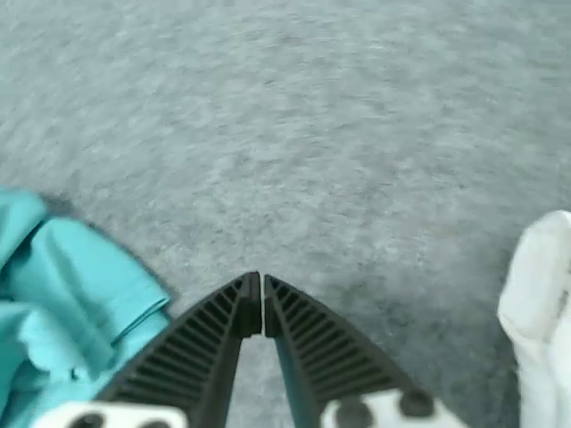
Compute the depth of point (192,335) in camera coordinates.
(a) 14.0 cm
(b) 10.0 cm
(b) 10.0 cm

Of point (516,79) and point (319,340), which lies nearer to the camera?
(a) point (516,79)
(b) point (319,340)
(b) point (319,340)

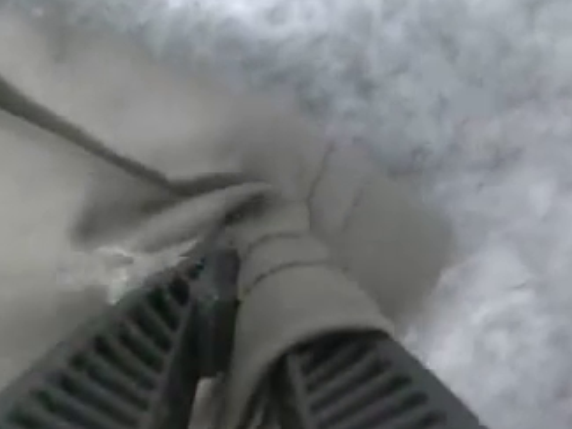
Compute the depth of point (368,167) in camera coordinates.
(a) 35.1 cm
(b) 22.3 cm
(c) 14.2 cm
(c) 14.2 cm

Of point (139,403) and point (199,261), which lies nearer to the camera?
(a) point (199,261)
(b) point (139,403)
(b) point (139,403)

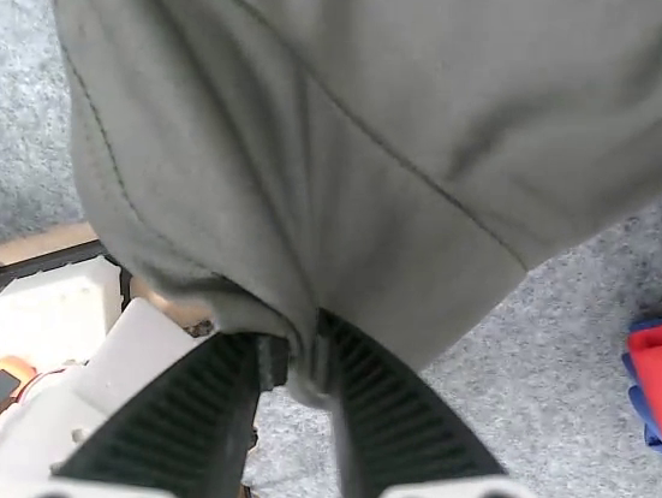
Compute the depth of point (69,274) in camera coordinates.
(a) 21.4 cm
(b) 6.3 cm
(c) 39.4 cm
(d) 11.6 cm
(a) 21.4 cm

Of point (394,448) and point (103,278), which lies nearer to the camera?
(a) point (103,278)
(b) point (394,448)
(b) point (394,448)

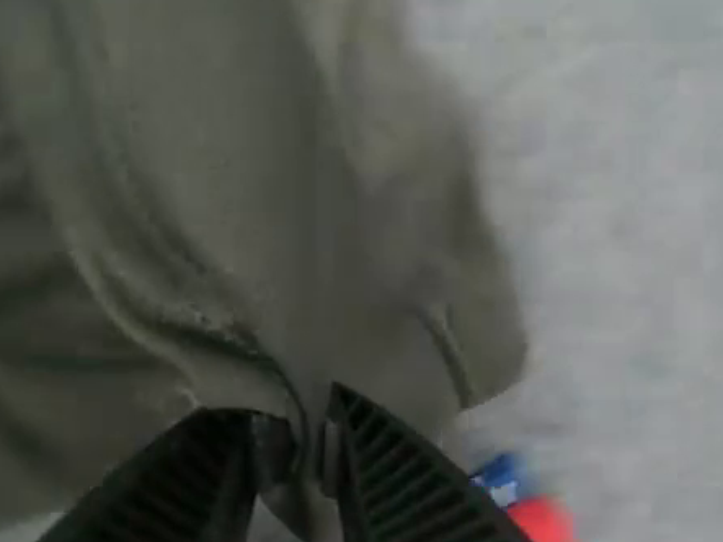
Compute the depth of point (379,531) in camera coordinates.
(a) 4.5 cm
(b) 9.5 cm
(b) 9.5 cm

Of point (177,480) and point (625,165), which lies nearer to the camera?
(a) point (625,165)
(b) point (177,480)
(b) point (177,480)

